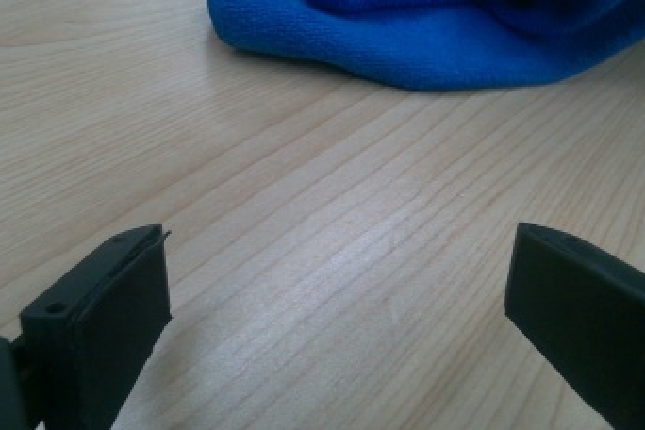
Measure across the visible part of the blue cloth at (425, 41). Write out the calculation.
Real span ~ 18.1 cm
Edges: (223, 41), (636, 41)
Span in the image = 636 - 223 = 413 px
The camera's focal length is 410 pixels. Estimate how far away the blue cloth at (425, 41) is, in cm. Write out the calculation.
Depth = focal length * real span / span in the image = 410 * 18.1 / 413 = 18.0 cm
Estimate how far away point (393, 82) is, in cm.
17.2
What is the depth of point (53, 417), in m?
0.063
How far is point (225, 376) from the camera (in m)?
0.110
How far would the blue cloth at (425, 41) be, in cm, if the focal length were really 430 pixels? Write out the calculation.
Depth = focal length * real span / span in the image = 430 * 18.1 / 413 = 18.8 cm
